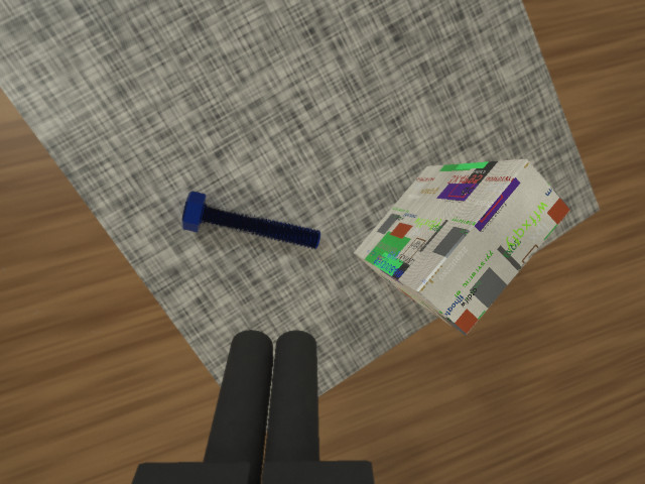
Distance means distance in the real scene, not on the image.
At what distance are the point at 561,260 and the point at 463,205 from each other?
0.153 meters

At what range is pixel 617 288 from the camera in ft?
0.973

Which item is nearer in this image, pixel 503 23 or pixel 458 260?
pixel 458 260

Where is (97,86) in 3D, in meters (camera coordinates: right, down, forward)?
(-0.117, -0.081, 0.203)

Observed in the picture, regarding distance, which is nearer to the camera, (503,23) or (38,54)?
(38,54)

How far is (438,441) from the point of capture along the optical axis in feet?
0.929

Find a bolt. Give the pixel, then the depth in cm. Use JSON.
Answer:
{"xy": [245, 222], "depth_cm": 21.6}

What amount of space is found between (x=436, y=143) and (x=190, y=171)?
0.150 m

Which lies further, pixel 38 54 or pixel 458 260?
pixel 38 54

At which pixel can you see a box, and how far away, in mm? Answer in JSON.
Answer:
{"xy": [464, 235], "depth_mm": 161}

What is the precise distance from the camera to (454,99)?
24.6 centimetres

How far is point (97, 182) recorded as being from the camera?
8.27 inches

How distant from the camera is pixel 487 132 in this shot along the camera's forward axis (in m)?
0.254

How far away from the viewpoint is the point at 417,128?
0.799 ft

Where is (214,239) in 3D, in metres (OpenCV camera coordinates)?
(-0.063, -0.001, 0.228)

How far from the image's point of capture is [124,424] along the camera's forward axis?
0.766ft

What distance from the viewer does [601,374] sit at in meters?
0.306

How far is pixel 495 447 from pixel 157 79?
1.101 feet

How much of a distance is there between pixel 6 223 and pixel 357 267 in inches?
7.63
